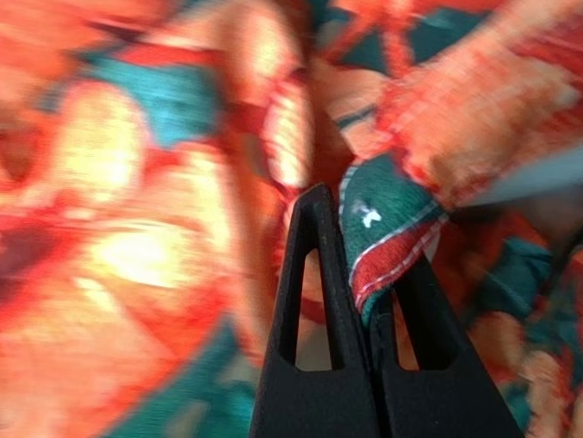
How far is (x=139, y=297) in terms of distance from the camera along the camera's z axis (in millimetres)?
155

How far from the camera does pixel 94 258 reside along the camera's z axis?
0.155 meters

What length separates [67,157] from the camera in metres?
0.153

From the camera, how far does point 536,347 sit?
260 mm

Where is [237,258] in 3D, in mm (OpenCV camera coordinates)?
(-15, 11, 157)

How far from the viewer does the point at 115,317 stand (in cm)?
15.4

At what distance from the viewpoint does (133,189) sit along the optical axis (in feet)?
0.508

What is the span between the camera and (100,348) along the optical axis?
152mm

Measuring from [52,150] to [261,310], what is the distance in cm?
7.3

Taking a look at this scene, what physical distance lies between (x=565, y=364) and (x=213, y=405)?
7.96 inches

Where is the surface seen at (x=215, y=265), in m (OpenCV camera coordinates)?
(-0.021, 0.013, 0.157)

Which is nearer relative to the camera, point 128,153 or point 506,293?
point 128,153

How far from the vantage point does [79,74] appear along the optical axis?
154mm

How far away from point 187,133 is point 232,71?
2.3cm

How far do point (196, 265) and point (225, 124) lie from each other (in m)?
0.041

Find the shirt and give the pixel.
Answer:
(379, 228)
